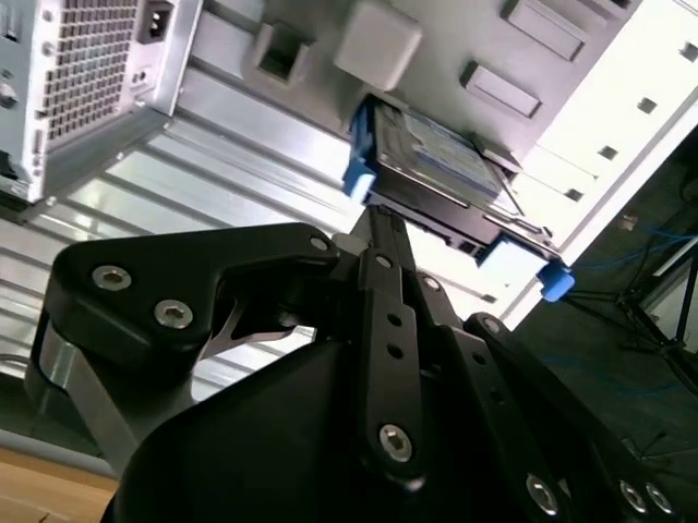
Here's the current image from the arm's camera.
the spot at pixel (473, 215) camera range (inches) = 8
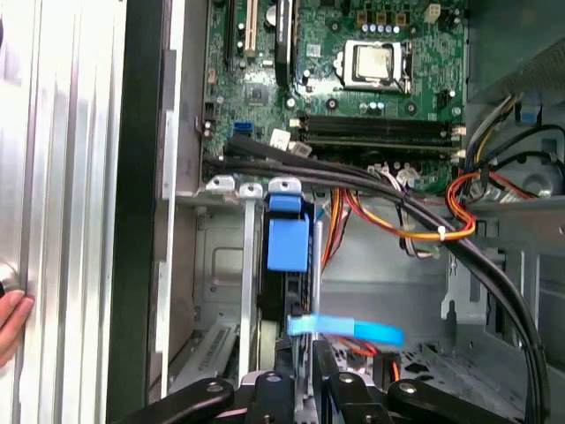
the spot at pixel (155, 205) camera range (inches) = 7
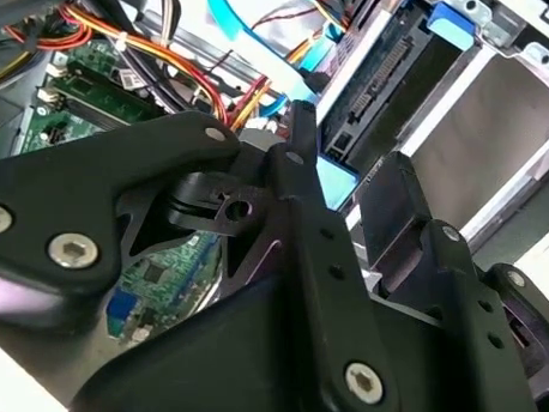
the spot at pixel (116, 158) camera range (inches) = 4
